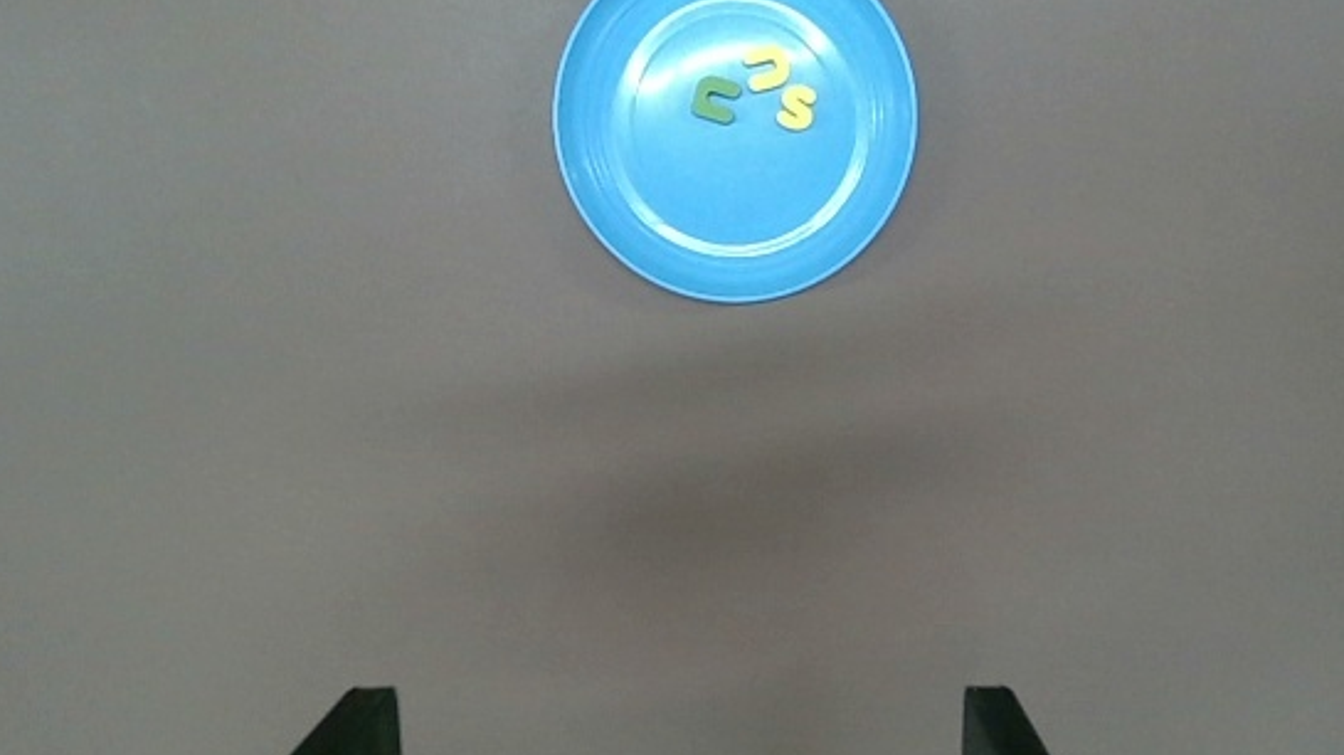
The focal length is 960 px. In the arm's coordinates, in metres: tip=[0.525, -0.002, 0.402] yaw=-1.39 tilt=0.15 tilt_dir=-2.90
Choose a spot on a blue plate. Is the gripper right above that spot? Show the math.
Blue plate: at (733, 114)
Spot straight below the gripper: (719, 291)
Error right in the picture ≈ 0.010 m
Error up in the picture ≈ 0.097 m
Picture right, in the arm's axes = (cos(yaw), sin(yaw)) = (cos(-1.39), sin(-1.39)) = (0.180, -0.984)
Picture up, in the arm's axes = (-sin(yaw), cos(yaw)) = (0.984, 0.180)
Move = error right * picture right + error up * picture up = 0.010 * (0.180, -0.984) + 0.097 * (0.984, 0.180) = (0.097, 0.008) m
Goal = tip + move = (0.525, -0.002) + (0.097, 0.008) = (0.622, 0.006) m
Length of the move = sqrt(0.097^2 + 0.008^2) = 0.097 m
Lined up (within 0.02 m)? 0.097 >= 0.02, so no
